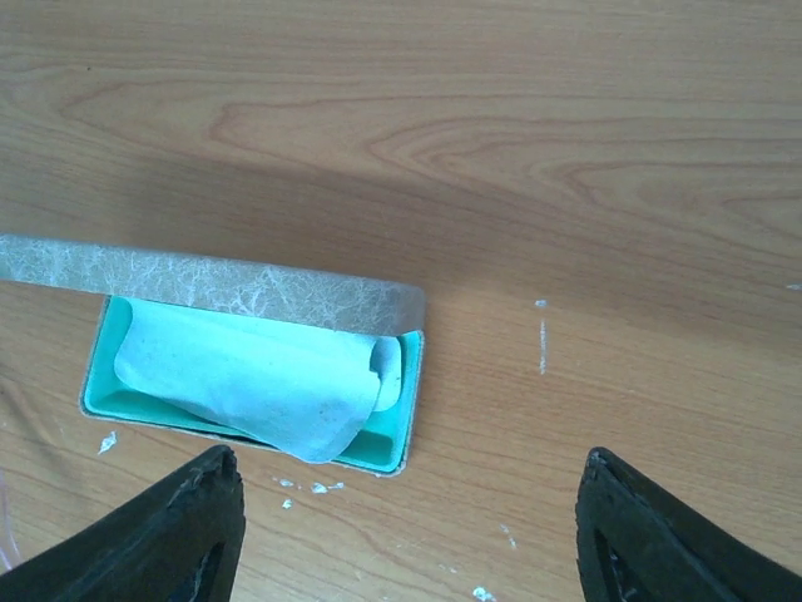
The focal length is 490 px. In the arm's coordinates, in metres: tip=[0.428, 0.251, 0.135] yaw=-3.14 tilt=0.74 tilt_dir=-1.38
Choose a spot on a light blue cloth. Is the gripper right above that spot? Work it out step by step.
Light blue cloth: at (298, 388)
Going straight down, the gripper lands at: (458, 440)
Error right in the image ≈ -0.071 m
Error up in the image ≈ 0.023 m
Image right, in the arm's axes = (cos(yaw), sin(yaw)) = (cos(-3.14), sin(-3.14)) = (-1.000, -0.002)
Image up, in the arm's axes = (-sin(yaw), cos(yaw)) = (0.002, -1.000)
Move = error right × image right + error up × image up = -0.071 × (-1.000, -0.002) + 0.023 × (0.002, -1.000) = (0.071, -0.023) m
New position = tip + move = (0.428, 0.251) + (0.071, -0.023) = (0.499, 0.228) m
Length of the move = √(0.071² + (-0.023)²) = 0.075 m
Lined up (within 0.02 m)? 0.075 ≥ 0.02, so no
